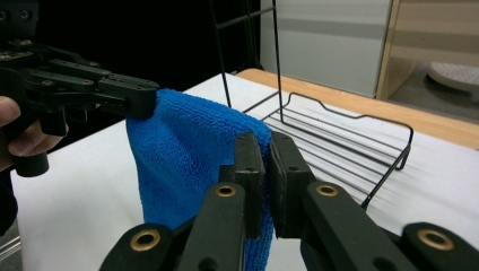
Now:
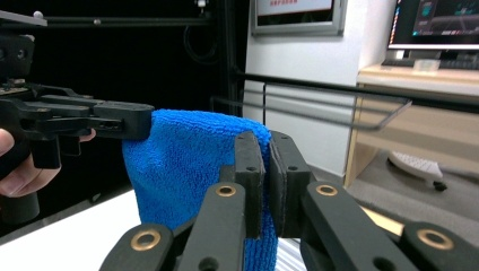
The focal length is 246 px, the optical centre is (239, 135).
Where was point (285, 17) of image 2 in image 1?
out of view
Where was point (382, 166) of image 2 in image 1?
[419, 84]
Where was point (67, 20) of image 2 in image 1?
out of view
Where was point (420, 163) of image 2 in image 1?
[466, 75]
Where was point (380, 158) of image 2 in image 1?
[417, 76]
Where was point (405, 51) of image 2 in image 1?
out of view
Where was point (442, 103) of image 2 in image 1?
out of view
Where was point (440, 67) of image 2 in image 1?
out of view
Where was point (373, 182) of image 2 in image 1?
[407, 101]
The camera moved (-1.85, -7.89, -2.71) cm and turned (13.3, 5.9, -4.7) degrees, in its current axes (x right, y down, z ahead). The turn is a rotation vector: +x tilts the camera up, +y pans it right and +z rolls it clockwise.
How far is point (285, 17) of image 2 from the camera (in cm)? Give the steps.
Same point in image 1: out of view, so can't triangulate
Depth: about 149.5 cm
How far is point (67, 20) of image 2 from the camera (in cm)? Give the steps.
Same point in image 1: out of view, so can't triangulate
Depth: about 98.8 cm
